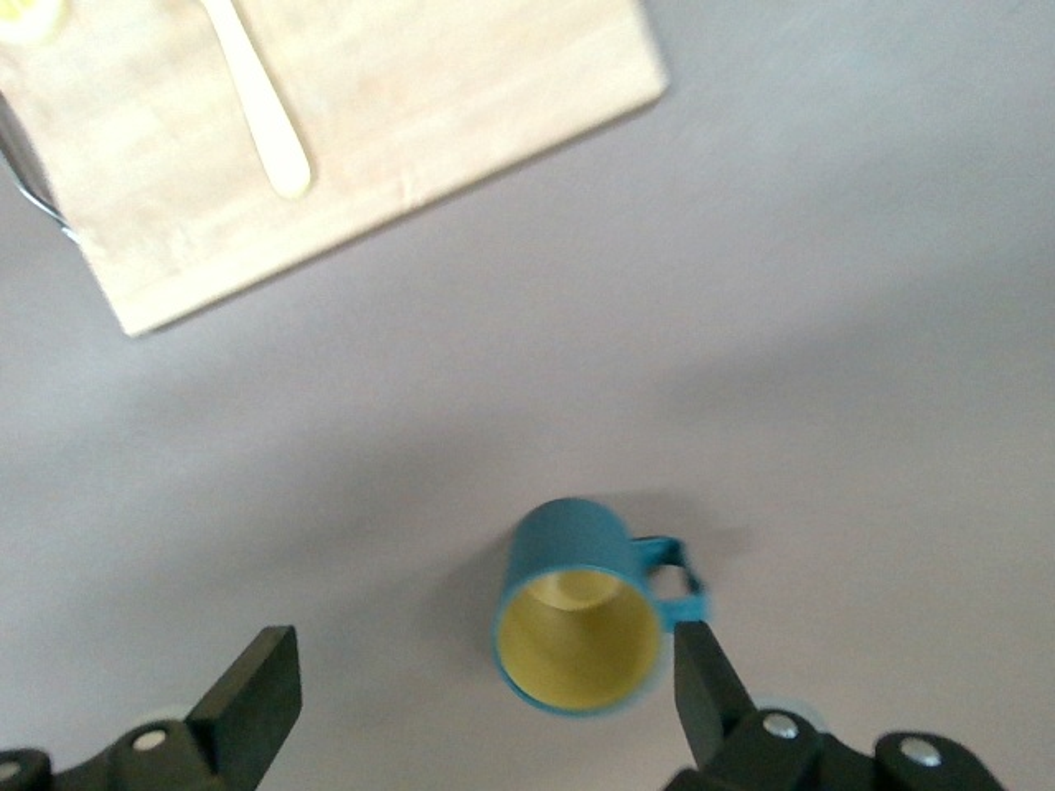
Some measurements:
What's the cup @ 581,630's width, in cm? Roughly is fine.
Around 8 centimeters, I'd say.

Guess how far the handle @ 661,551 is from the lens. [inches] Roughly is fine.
Maybe 15 inches.

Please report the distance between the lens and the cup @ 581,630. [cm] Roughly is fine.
Approximately 36 centimeters.

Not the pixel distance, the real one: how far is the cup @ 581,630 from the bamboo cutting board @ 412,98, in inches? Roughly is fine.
Close to 12 inches.

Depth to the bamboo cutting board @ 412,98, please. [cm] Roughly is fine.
Its depth is about 33 centimeters.

